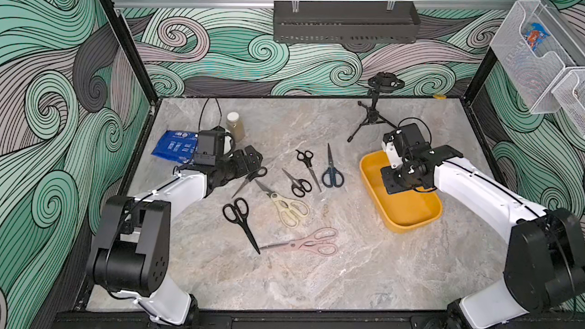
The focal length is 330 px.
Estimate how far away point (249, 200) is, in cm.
96.9
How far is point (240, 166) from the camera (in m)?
0.85
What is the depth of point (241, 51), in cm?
113.1
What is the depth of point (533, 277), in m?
0.44
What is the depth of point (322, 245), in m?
0.88
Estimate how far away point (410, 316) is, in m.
0.78
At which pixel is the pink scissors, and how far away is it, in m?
(316, 242), 0.885 m
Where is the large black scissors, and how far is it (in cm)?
(237, 213), 94.0 cm
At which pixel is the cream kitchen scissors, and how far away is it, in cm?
(289, 210), 93.8 cm
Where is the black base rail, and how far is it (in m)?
(111, 328), 0.760 m
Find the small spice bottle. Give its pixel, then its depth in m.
(236, 126), 1.048 m
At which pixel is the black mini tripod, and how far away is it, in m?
(383, 81), 0.886 m
